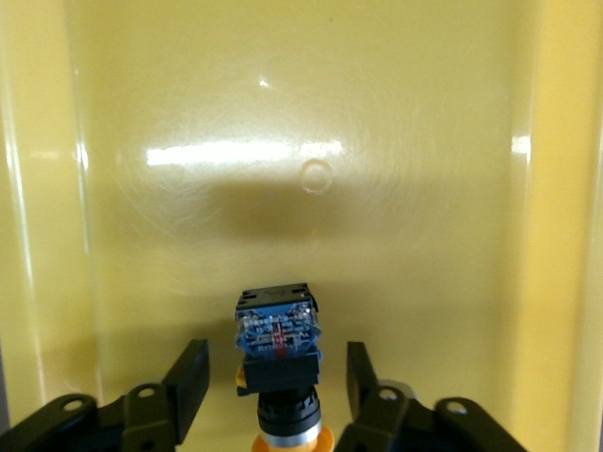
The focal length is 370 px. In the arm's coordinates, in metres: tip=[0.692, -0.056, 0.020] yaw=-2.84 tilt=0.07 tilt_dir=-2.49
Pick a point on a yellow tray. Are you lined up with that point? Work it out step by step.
Yellow tray: pixel (390, 154)
Where the gripper would land: (279, 360)
Offset right in the picture ≈ 0.055 m
Offset up in the picture ≈ 0.092 m
Picture right, in the arm's axes = (cos(yaw), sin(yaw)) = (cos(-2.84), sin(-2.84)) = (-0.955, -0.297)
Picture up, in the arm's axes = (-sin(yaw), cos(yaw)) = (0.297, -0.955)
Move = offset right * picture right + offset up * picture up = 0.055 * (-0.955, -0.297) + 0.092 * (0.297, -0.955) = (-0.025, -0.104) m
Goal = tip + move = (0.692, -0.056) + (-0.025, -0.104) = (0.667, -0.160) m
Distance to move = sqrt((-0.025)^2 + (-0.104)^2) = 0.107 m
Lined up (within 0.02 m)? 0.107 >= 0.02, so no
